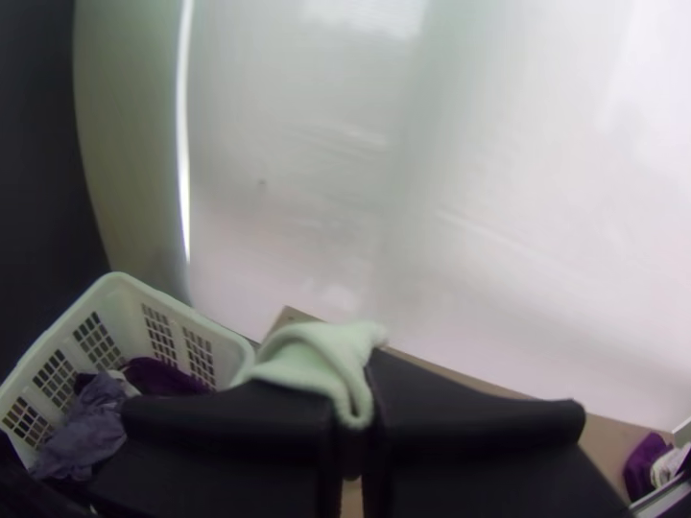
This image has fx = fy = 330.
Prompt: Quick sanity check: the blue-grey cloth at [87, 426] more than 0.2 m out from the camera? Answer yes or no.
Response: Yes.

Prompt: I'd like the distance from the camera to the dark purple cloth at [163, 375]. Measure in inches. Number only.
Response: 27.0

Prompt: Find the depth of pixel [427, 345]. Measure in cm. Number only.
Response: 77.6

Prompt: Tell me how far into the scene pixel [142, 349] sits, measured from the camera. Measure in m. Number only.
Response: 0.713

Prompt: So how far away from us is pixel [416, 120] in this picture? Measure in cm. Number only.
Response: 51.4

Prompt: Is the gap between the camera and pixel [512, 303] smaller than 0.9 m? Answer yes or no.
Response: Yes.

